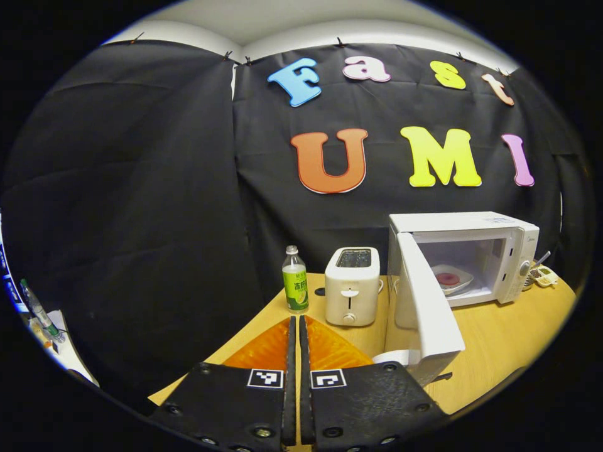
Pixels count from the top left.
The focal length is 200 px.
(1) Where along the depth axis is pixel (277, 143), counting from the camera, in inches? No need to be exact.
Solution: Roughly 30 in.
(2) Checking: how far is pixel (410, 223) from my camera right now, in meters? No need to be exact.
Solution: Roughly 0.44 m.
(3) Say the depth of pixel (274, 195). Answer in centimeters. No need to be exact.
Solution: Roughly 78 cm.
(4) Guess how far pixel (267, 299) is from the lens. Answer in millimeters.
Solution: Roughly 901 mm.
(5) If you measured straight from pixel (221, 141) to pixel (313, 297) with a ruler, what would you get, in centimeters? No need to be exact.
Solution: Roughly 73 cm.
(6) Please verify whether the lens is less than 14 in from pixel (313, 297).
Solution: No.
